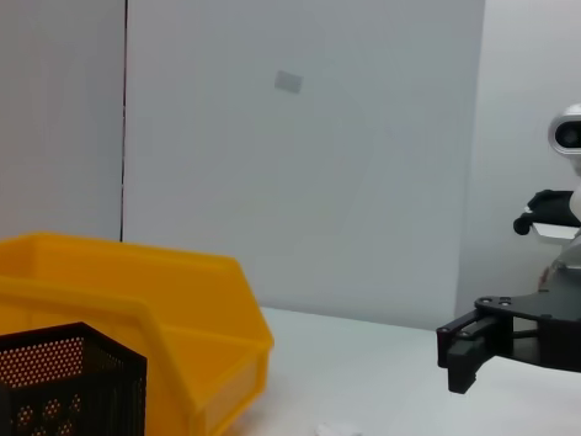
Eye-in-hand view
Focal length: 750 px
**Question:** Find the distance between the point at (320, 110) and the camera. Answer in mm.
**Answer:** The camera is 832 mm from the point at (320, 110).

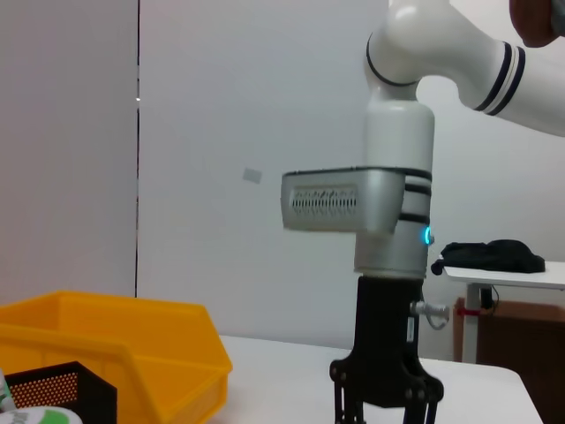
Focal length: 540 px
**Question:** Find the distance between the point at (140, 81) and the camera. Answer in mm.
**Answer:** The camera is 877 mm from the point at (140, 81).

